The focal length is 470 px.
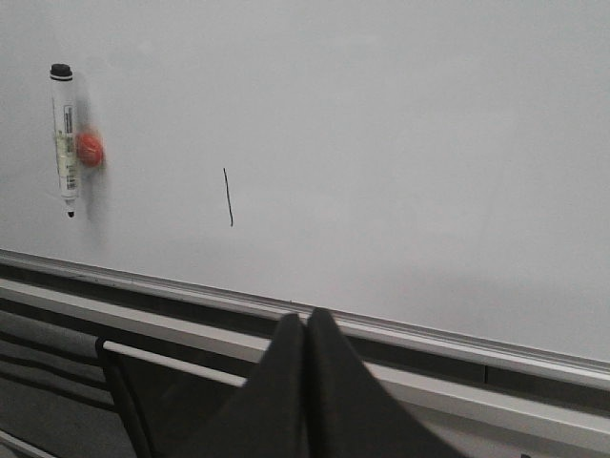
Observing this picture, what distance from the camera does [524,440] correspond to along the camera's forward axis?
0.35m

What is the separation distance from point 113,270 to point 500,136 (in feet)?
1.24

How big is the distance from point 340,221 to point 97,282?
0.29 m

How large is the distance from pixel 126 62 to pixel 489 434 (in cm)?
39.6

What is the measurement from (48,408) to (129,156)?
49.4 centimetres

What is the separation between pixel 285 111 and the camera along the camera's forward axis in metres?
0.31

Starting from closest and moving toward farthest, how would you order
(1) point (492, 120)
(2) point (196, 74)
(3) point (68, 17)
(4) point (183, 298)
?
(1) point (492, 120) → (2) point (196, 74) → (3) point (68, 17) → (4) point (183, 298)

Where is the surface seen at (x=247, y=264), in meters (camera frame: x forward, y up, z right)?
(0.385, -0.038, -0.051)

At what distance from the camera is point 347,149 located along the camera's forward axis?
306 millimetres

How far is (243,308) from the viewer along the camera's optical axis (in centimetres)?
40.3

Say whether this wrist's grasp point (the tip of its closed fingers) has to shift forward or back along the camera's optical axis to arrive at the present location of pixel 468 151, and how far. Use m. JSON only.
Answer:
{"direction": "forward", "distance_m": 0.158}

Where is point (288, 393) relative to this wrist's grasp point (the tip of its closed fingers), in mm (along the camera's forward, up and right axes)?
(-40, 3, -4)

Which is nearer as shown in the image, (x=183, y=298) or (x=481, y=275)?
(x=481, y=275)

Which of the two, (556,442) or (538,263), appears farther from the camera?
(556,442)

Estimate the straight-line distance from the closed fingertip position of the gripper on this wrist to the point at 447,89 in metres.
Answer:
0.20

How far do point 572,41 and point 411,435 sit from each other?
0.23 meters

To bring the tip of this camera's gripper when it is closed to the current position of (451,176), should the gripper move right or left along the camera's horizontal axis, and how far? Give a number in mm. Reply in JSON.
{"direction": "right", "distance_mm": 86}

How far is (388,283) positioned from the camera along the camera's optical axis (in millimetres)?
337

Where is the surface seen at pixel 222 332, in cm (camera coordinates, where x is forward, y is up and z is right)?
(44.0, -10.7, -8.1)

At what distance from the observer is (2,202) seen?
0.50m

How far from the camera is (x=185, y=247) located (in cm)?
40.8

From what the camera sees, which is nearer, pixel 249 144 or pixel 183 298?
pixel 249 144

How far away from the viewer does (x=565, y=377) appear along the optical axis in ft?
0.97

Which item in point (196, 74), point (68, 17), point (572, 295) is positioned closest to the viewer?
point (572, 295)

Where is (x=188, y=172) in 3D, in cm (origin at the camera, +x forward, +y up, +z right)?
(37.0, 3.7, -9.6)

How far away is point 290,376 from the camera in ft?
0.27

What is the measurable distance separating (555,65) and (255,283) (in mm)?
263
